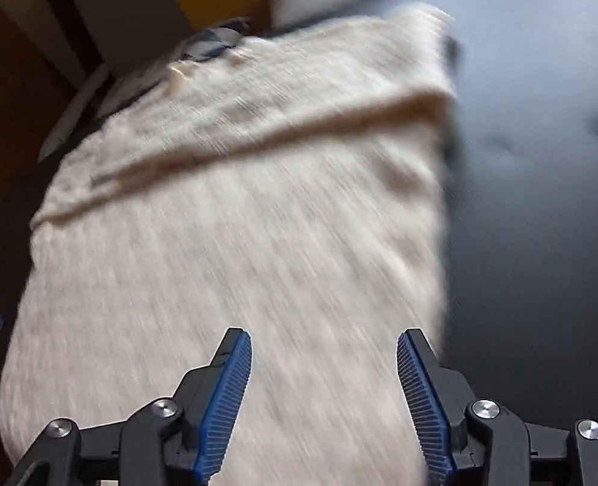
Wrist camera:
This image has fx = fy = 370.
farther object (the surface at (12, 353) | the surface at (452, 198)): The surface at (12, 353)
Euclidean the surface at (196, 326)–the surface at (579, 394): 0.194 m
camera range to the surface at (248, 20): 0.870 m
